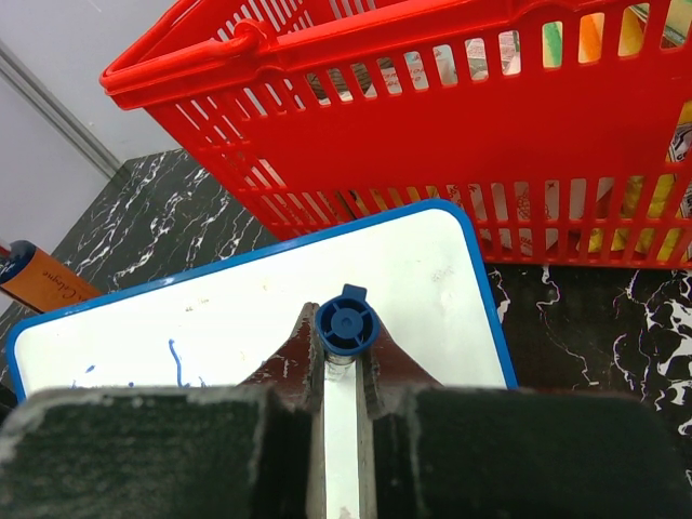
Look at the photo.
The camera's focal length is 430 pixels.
Question: Would the test x > width / 2 evaluate to true for the whiteboard seen at x=200, y=327?
A: no
B: yes
Answer: A

Question: Should a person facing the camera turn right to look at the whiteboard seen at x=200, y=327?
A: yes
B: no
Answer: A

